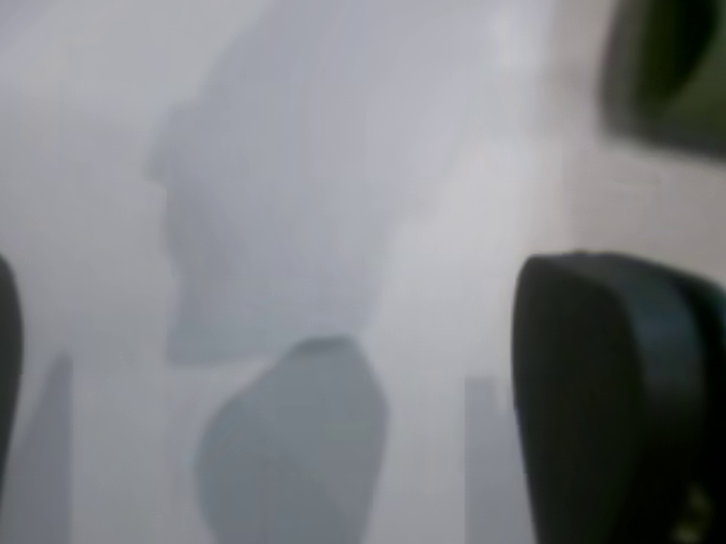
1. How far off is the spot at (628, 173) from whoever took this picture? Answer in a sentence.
The range from the camera to the spot at (628, 173) is 7 inches.
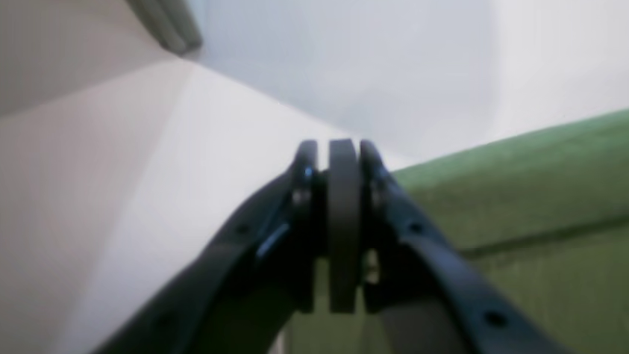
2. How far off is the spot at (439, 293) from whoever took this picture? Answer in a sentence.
The range from the camera to the spot at (439, 293) is 3 inches.
